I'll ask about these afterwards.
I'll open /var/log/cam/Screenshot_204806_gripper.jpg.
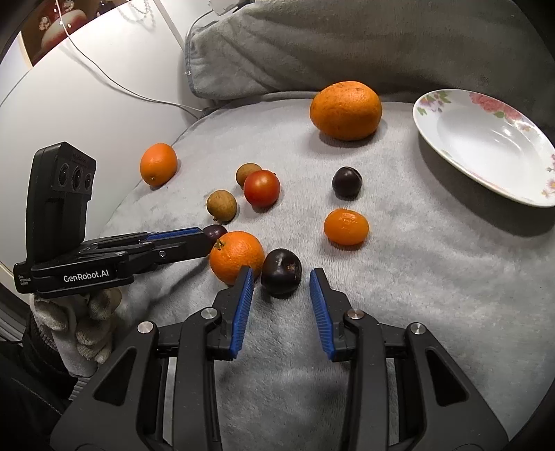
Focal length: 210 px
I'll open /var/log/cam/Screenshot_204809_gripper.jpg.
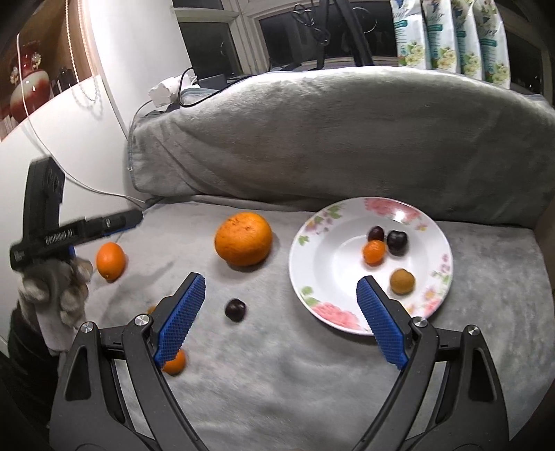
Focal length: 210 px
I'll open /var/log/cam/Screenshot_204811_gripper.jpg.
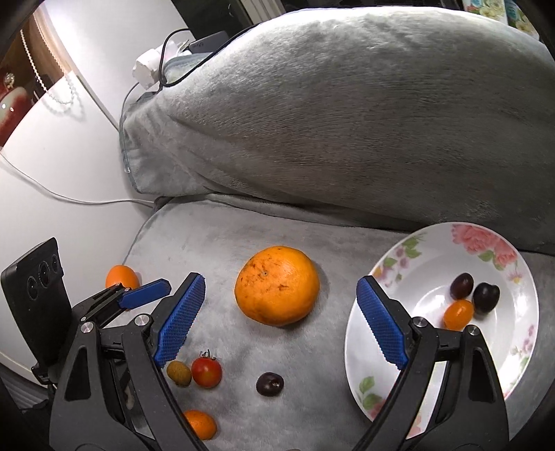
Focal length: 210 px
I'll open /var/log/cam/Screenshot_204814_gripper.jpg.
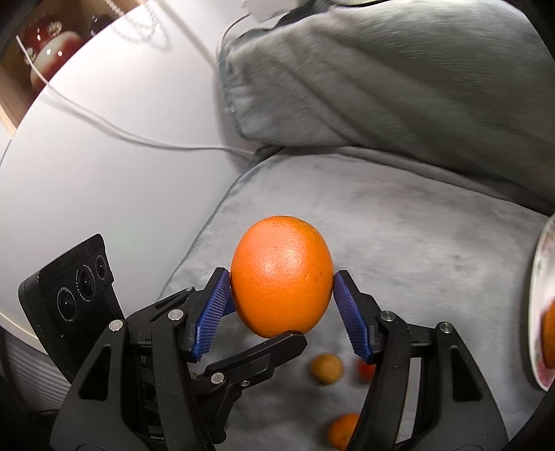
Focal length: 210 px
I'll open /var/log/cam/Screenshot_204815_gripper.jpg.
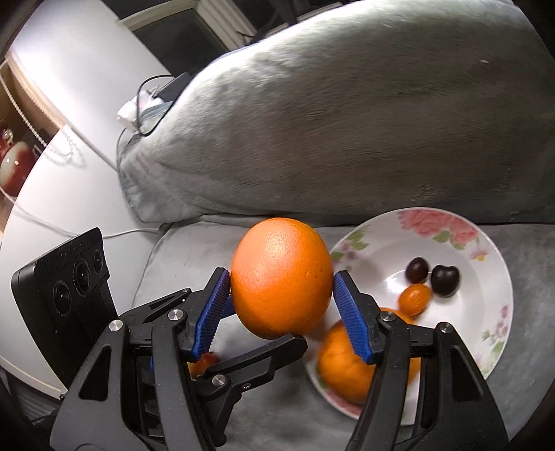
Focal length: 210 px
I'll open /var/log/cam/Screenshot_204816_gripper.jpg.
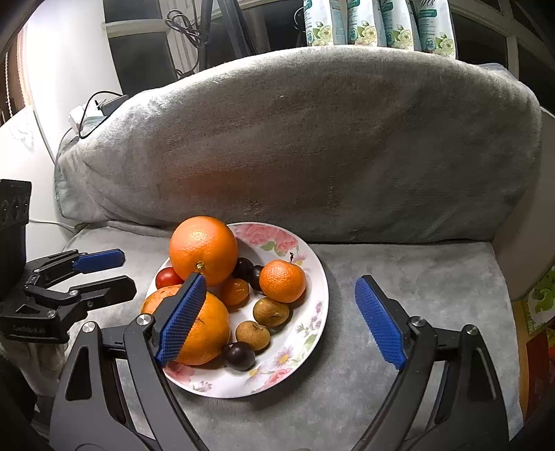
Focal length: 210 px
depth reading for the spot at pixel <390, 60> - 11 centimeters
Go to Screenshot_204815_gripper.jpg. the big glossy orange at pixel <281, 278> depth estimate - 10 centimeters
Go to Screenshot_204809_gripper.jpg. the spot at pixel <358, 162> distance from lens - 24 centimeters
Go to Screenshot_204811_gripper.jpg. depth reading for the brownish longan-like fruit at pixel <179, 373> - 17 centimeters
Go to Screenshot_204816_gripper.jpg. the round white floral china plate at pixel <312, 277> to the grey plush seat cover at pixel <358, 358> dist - 8 centimeters
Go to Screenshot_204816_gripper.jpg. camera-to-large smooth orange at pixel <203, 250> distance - 16 centimeters
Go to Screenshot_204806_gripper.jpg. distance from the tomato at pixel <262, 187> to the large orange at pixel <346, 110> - 10 centimeters
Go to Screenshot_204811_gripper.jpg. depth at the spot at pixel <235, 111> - 15 centimeters
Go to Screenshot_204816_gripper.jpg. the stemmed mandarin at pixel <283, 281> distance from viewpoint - 15 centimeters
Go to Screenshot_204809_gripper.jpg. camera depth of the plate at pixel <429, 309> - 14 centimeters
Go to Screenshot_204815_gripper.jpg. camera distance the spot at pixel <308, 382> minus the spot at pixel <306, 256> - 5 centimeters
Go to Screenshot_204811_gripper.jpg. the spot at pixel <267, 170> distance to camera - 20 centimeters
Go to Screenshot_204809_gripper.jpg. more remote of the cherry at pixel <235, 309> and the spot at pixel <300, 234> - the spot at pixel <300, 234>
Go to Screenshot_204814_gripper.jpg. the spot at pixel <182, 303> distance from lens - 16 centimeters
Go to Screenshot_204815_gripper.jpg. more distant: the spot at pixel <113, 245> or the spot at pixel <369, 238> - the spot at pixel <113, 245>
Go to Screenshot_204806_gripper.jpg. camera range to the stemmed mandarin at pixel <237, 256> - 13 centimeters
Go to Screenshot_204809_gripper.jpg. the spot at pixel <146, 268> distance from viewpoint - 31 centimeters
